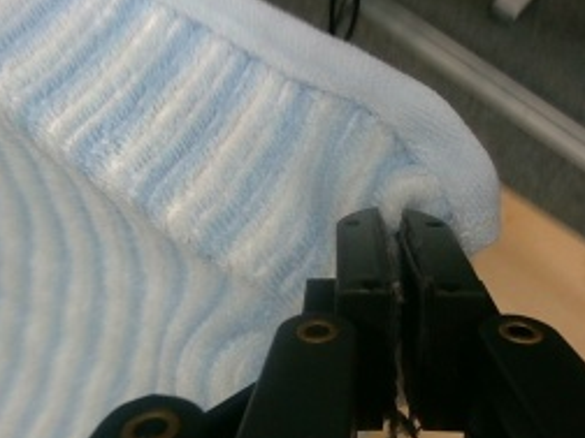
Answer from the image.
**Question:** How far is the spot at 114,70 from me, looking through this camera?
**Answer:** About 156mm.

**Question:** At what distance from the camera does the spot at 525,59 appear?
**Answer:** About 1256mm.

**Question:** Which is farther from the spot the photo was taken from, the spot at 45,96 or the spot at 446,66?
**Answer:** The spot at 446,66.

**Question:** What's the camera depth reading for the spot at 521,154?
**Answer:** About 1147mm.

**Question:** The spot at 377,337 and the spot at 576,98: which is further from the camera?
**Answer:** The spot at 576,98.

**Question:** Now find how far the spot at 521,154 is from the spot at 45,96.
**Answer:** About 1173mm.

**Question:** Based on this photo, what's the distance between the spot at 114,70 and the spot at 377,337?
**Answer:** About 120mm.

